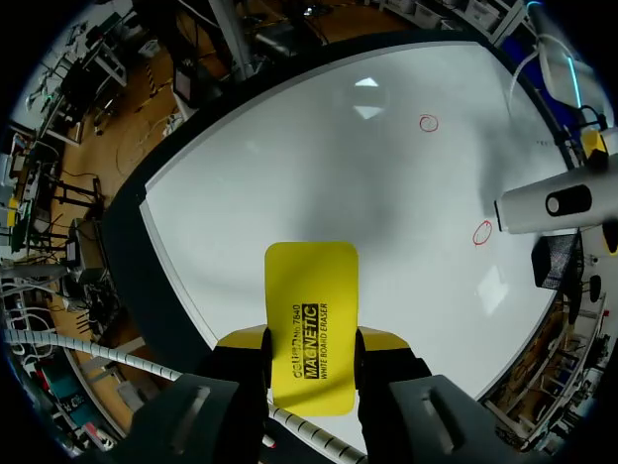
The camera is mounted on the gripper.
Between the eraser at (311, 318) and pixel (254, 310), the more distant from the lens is pixel (254, 310).
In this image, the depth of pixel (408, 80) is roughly 22.5cm.
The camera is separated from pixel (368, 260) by 20.7cm.
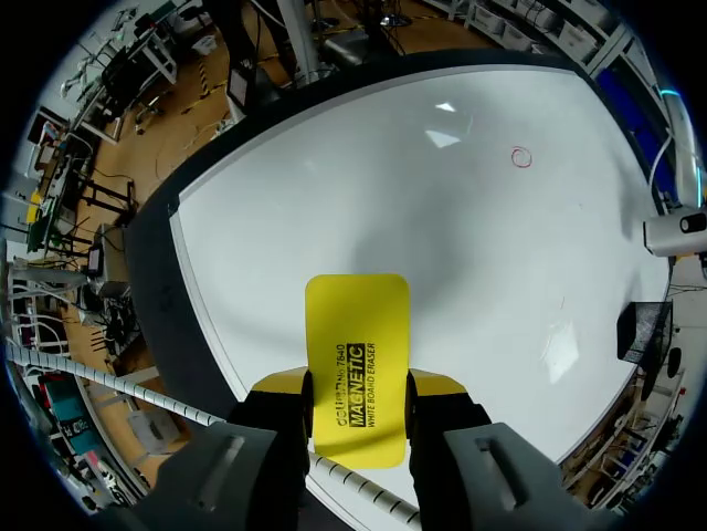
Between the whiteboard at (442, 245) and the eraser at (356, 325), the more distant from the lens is the whiteboard.
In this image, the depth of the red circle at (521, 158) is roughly 19.2cm.
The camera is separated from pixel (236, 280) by 19.7cm.
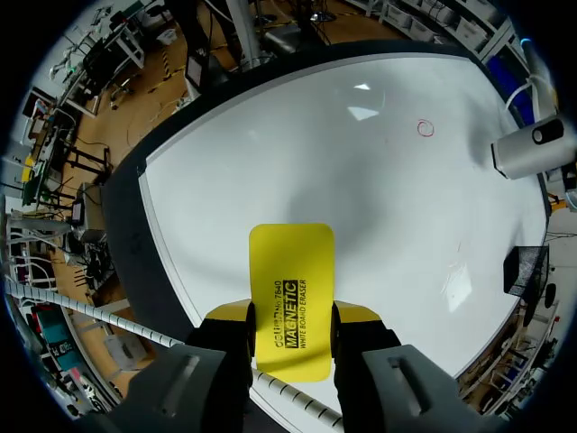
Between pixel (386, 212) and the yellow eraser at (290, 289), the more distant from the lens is pixel (386, 212).
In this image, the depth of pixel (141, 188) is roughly 20.7cm.
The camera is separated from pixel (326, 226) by 9.7cm.
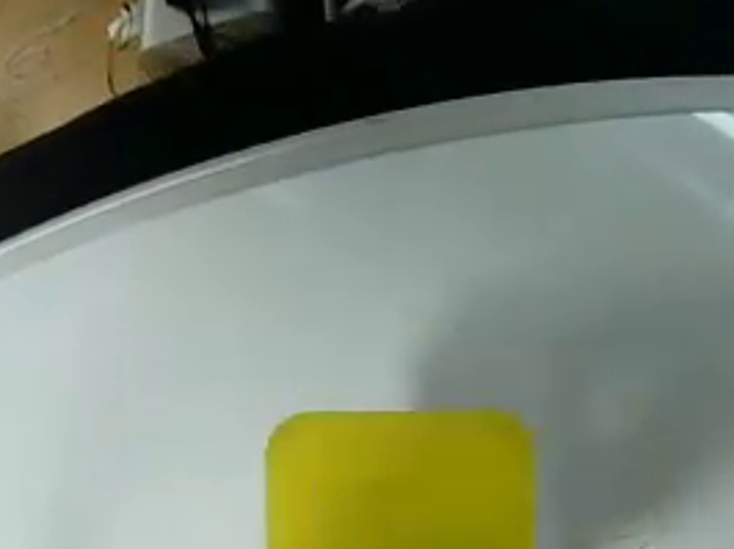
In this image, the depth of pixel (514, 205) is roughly 18.4cm.
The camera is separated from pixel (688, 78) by 19.0cm.
